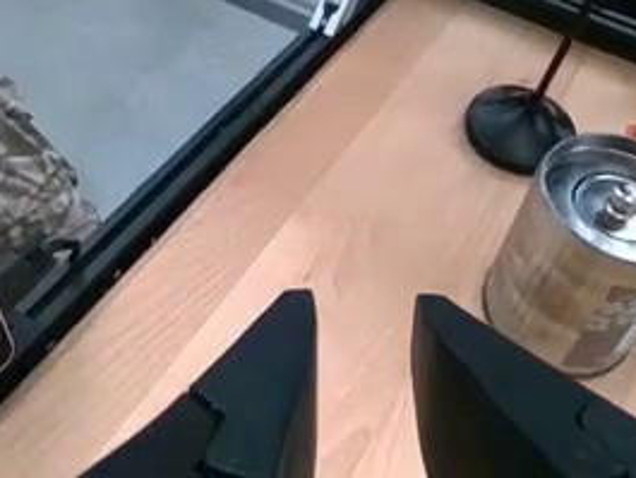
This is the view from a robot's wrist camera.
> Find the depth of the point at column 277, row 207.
0.421 meters
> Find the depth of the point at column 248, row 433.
0.067 meters
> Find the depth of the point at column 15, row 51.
1.741 meters
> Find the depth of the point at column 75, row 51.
1.760 meters
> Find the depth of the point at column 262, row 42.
1.849 meters
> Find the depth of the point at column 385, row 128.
0.469 meters
